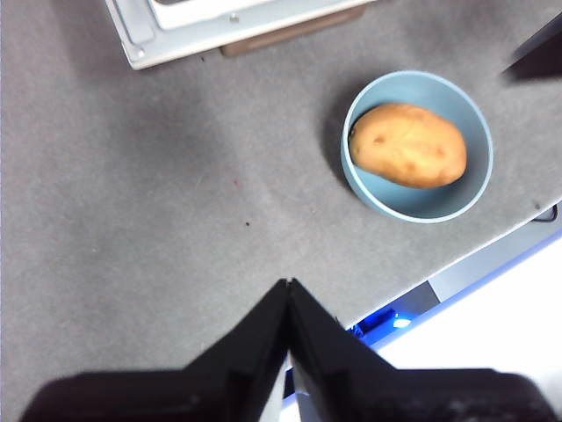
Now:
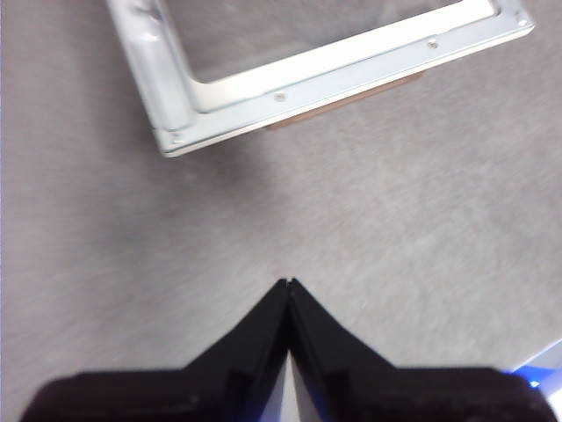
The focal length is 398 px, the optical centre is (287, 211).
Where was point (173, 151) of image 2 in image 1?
[138, 62]
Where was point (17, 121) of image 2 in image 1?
out of view
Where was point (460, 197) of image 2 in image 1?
hidden
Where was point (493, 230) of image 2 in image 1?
hidden
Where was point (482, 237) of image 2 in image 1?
hidden
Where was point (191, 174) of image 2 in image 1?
[156, 95]
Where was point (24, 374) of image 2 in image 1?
[3, 265]
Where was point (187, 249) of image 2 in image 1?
[153, 160]
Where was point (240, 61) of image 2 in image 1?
out of view
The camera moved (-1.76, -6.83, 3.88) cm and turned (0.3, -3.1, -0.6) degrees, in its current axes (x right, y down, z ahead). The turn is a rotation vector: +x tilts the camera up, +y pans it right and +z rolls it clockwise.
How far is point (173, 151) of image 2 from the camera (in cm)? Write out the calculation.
Match in image 1: (138, 62)
Lens distortion: small
Without the rotation = (138, 62) rotated by (-0.3, 3.1, 0.6) degrees = (164, 66)
Shift in y = 66 - 151 = -85 px
Pixels from centre = 66 - 211 = -145 px
Depth = (focal length * move down - pixels from centre * move ahead) / shift = (398 * (-6.83) - (-145) * 3.88) / (-85) = (-2718.34 - (-562.6)) / (-85) = -2155.74 / (-85) = 25.4 cm
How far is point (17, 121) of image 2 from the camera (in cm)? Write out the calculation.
Match in image 1: out of view, so can't triangulate
Estimated depth ~ 29.3 cm
